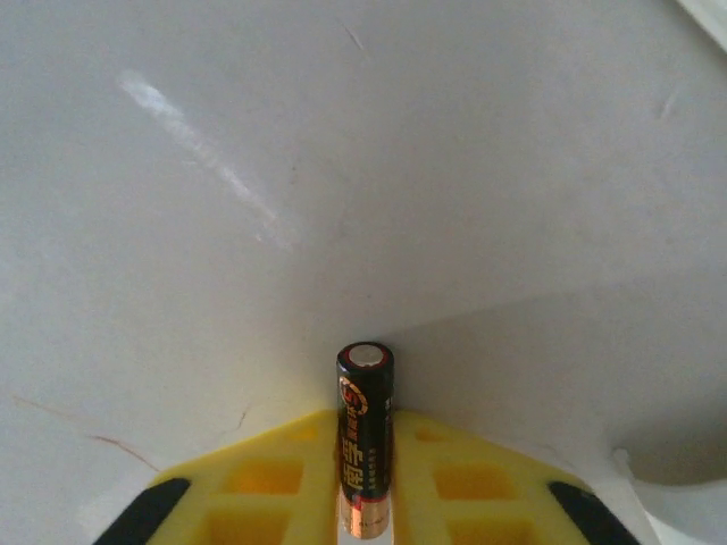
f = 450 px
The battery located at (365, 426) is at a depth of 8.1 cm.
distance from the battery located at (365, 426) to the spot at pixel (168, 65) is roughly 6.9 cm
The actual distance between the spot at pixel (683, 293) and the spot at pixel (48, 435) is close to 14.0 cm.
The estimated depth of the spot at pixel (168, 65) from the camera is 6.9 cm.
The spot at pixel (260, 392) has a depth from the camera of 9.3 cm.
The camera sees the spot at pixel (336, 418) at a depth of 8.6 cm.
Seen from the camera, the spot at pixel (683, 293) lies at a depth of 7.3 cm.
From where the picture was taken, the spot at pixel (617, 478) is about 9.0 cm away.
